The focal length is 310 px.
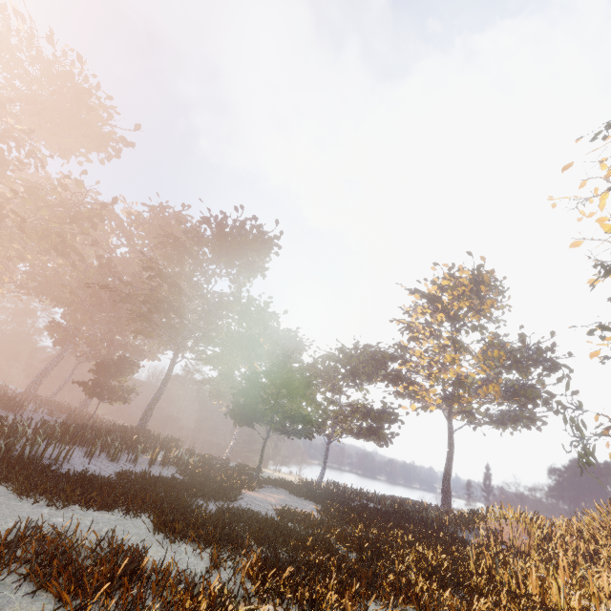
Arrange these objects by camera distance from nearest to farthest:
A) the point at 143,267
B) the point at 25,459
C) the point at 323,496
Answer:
the point at 25,459, the point at 323,496, the point at 143,267

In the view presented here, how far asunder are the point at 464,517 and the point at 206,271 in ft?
106

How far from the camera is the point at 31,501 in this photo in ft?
27.3

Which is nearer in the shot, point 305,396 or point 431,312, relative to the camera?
point 305,396

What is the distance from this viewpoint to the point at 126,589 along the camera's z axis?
189 inches

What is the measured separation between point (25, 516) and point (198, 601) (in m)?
5.30

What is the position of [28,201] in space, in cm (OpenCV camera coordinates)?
(-2691, -1005, 2964)

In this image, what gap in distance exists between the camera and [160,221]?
4941 cm

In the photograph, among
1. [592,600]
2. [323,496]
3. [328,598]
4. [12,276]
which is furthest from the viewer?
[12,276]

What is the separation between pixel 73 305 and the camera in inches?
1778

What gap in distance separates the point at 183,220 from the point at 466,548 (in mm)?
54141

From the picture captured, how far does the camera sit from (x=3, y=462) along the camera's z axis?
1023cm

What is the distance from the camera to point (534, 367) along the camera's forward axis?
39.0 meters

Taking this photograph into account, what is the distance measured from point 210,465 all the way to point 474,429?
40334 millimetres

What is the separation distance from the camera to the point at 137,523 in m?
8.50

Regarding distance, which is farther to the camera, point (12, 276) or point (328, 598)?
point (12, 276)

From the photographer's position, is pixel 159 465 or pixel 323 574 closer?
pixel 323 574

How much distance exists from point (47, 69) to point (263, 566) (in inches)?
1786

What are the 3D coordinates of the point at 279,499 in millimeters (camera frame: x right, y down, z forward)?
(-1512, 11189, 17594)

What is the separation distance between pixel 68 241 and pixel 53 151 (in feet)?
49.1

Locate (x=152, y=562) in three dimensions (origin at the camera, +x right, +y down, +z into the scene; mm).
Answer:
(-3023, 5076, 6027)

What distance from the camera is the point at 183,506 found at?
35.9 feet

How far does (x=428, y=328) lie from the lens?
145 feet
